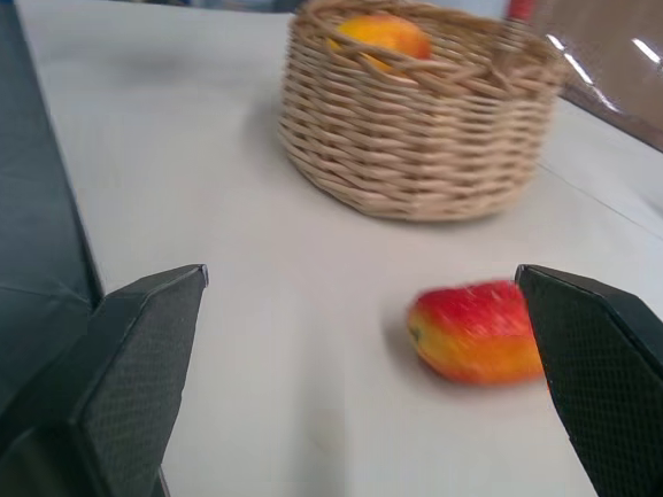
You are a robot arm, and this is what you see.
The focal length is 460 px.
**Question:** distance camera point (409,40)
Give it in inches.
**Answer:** Roughly 12.6 inches

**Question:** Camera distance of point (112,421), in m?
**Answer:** Roughly 0.060 meters

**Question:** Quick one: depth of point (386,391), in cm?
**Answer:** Roughly 19.0 centimeters

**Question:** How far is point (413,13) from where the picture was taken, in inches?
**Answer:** Roughly 15.1 inches

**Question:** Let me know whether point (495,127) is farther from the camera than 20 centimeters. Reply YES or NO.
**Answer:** YES

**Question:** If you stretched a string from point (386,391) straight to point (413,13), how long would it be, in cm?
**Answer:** Roughly 33.0 centimeters

